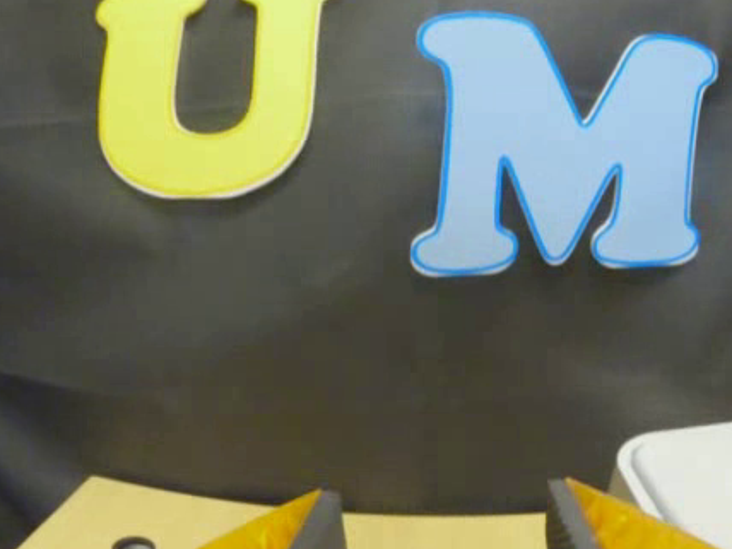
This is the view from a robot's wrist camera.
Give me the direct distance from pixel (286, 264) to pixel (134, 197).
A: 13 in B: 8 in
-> B
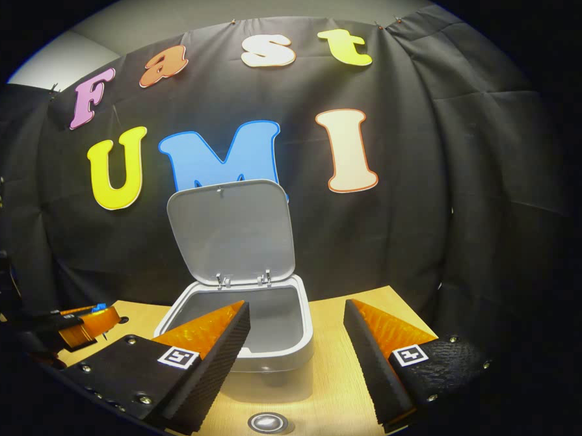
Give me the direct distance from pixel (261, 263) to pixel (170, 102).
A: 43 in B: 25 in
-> B
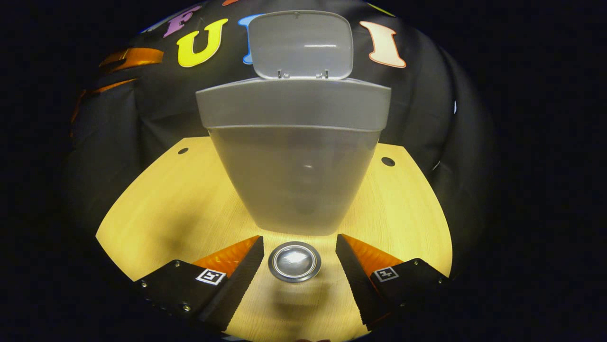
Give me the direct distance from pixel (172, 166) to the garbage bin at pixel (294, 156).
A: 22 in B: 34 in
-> A
